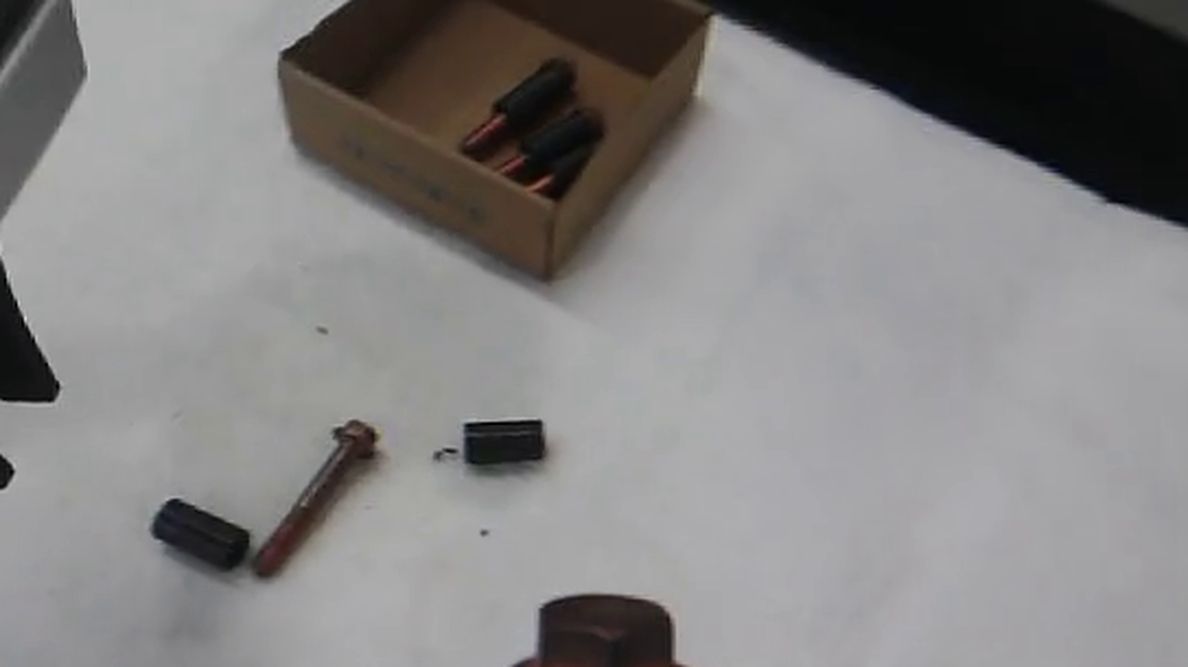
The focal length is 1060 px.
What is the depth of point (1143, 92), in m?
0.54
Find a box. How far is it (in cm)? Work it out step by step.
Pixel: (408, 182)
Edges: (292, 137), (664, 137)
Span in pixels = 664 - 292 = 372 px
Physical span ≈ 19.0 cm
Depth = focal length × physical span / span in pixels = 1060 × 19.0 / 372 = 54.1 cm
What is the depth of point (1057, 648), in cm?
46.3
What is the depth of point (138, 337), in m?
0.49
